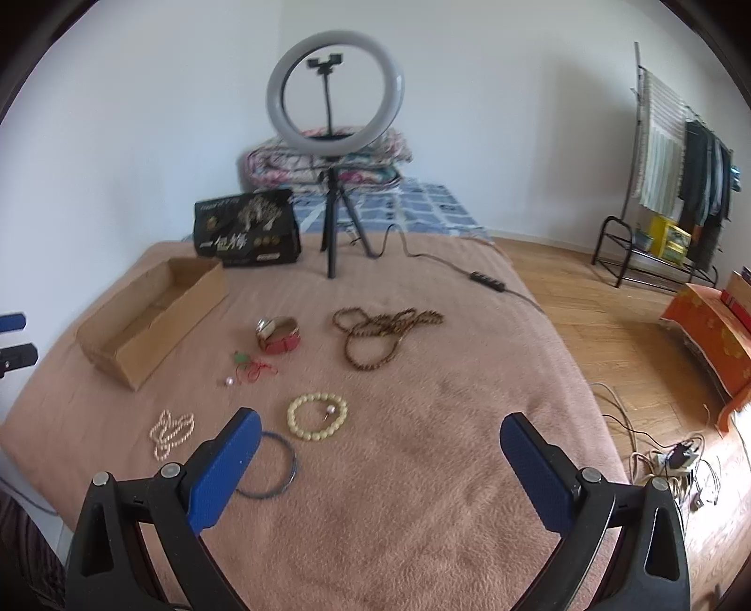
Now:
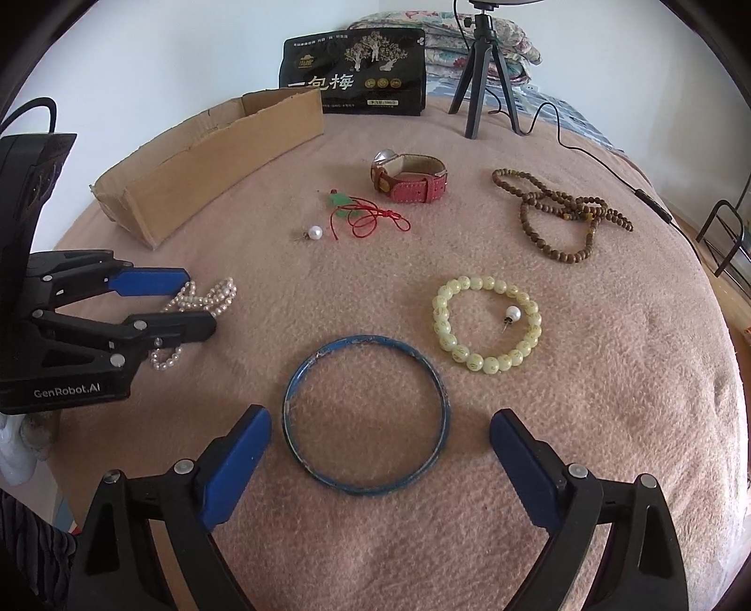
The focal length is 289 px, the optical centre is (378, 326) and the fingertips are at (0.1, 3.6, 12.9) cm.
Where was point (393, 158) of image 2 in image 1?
[267, 324]
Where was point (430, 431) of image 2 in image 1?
[289, 468]
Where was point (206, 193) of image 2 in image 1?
[161, 353]
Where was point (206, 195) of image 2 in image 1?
[161, 354]
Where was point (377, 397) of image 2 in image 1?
[265, 457]
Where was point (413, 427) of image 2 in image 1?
[281, 468]
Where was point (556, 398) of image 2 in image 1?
[354, 446]
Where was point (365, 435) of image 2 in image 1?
[261, 473]
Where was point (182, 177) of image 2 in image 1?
[146, 345]
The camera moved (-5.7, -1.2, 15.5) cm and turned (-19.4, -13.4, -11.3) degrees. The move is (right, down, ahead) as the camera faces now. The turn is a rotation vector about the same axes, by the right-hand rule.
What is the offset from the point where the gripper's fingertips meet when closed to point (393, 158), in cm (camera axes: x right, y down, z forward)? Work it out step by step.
Same point in image 1: (267, 324)
Lens distortion: too large to triangulate
Depth: about 20.3 cm
Right of the camera: about 1.2 cm
Down from the camera: about -13.4 cm
From the fingertips = (right, down, depth) - fingertips = (1.2, -13.4, 20.3) - (0.1, 3.6, 12.9) = (1.1, -17.0, 7.4) cm
Would the fingertips close on that exact spot? no
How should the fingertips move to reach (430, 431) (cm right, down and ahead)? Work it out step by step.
Same point in image 1: (289, 468)
Lens distortion: too large to triangulate
Depth: about 11.0 cm
Right of the camera: about 2.1 cm
Down from the camera: about 4.2 cm
From the fingertips = (right, down, depth) - fingertips = (2.1, 4.2, 11.0) - (0.1, 3.6, 12.9) = (2.0, 0.6, -1.9) cm
Would the fingertips close on that exact spot? maybe
